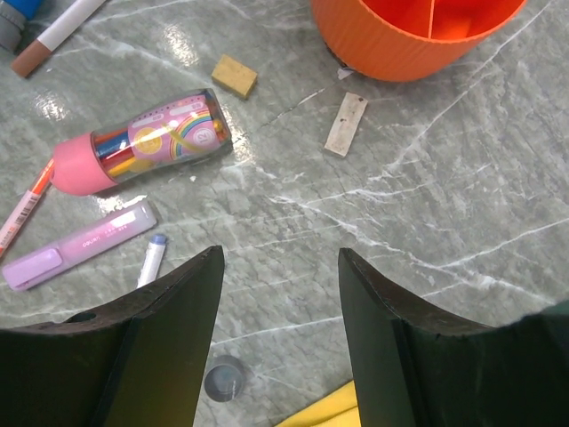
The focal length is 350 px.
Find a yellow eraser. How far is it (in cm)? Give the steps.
Position in the image: (229, 75)
Endpoints: (216, 66), (253, 87)
Size in pixels = sqrt((253 - 216)^2 + (87 - 66)^2) = 43 px
True size ≈ 3.4 cm
Depth = focal length * true size / size in pixels = 350 * 3.4 / 43 = 27.7 cm
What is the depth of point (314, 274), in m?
0.305
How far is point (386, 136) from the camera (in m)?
0.315
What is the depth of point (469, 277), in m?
0.324
